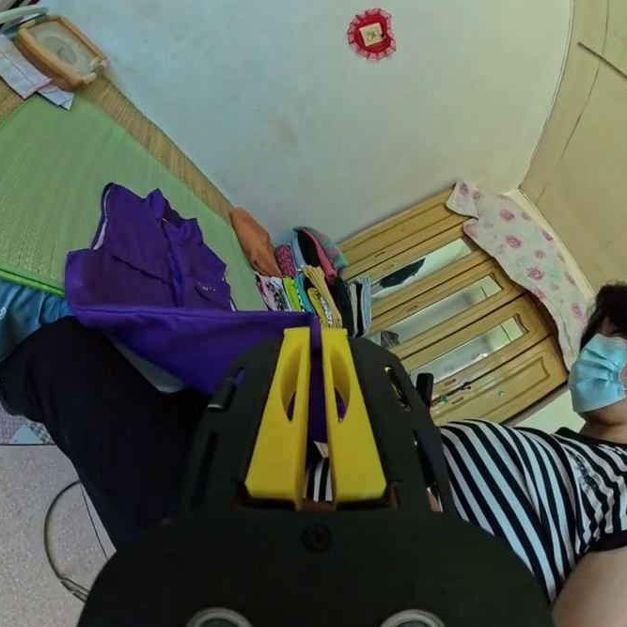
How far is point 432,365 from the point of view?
2.00 m

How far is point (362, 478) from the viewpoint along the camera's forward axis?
6.1cm

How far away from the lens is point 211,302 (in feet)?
2.89

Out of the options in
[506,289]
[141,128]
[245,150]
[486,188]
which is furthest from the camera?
[486,188]

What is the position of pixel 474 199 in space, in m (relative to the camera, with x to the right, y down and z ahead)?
(1.533, -1.126, 2.165)

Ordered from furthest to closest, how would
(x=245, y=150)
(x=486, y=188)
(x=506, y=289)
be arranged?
1. (x=486, y=188)
2. (x=506, y=289)
3. (x=245, y=150)

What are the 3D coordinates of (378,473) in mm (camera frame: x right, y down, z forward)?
(18, 43, 62)

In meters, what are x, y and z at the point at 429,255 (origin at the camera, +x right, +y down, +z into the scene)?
(1.035, -0.539, 2.236)

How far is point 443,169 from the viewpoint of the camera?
6.836ft

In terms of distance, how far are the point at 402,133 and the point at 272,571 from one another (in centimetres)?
221.3

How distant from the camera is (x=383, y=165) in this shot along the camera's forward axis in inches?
74.08

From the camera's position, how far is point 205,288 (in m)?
0.88

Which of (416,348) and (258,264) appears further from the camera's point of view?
(416,348)

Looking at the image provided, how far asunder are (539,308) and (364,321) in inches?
62.05

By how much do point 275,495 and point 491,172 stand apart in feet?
10.90

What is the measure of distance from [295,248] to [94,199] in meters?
1.66

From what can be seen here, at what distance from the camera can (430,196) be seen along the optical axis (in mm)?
2380

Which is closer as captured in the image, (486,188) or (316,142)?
(316,142)

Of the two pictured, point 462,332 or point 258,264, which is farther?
point 462,332

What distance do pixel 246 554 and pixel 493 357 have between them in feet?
7.63

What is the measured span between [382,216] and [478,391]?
179.3 cm

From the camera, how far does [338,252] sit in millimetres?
2061

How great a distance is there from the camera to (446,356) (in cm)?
198.8
